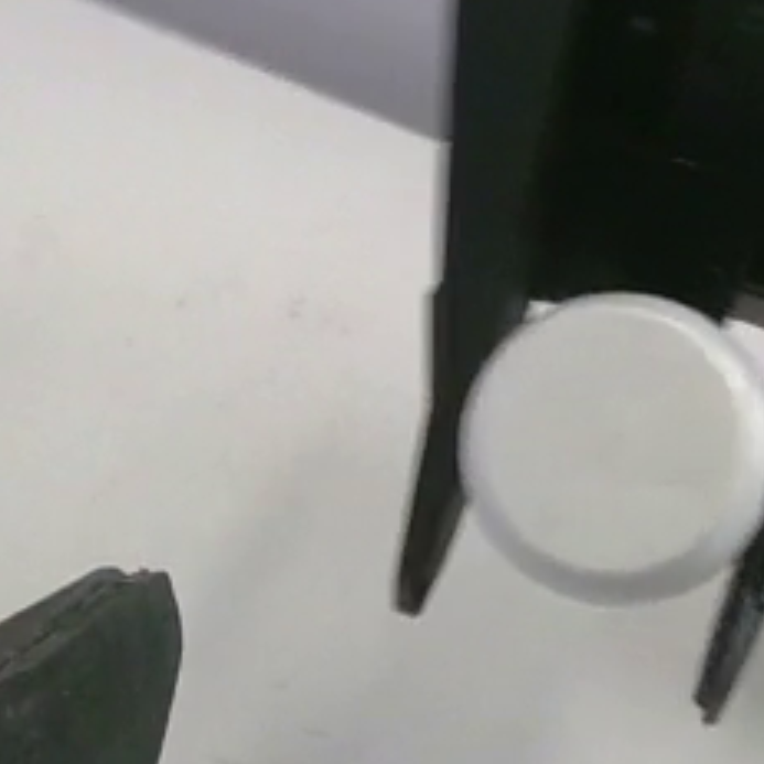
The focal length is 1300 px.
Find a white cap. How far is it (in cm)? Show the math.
Location: (620, 428)
Edges: (510, 339), (729, 559)
Apparent span = sqrt((729 - 510)**2 + (559 - 339)**2) = 310 px
Real span ~ 4.4 cm
Distance = focal length * real span / apparent span = 1300 * 4.4 / 310 = 18.5 cm
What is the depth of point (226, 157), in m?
0.632
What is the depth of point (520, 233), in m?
0.216
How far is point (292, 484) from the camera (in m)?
0.491
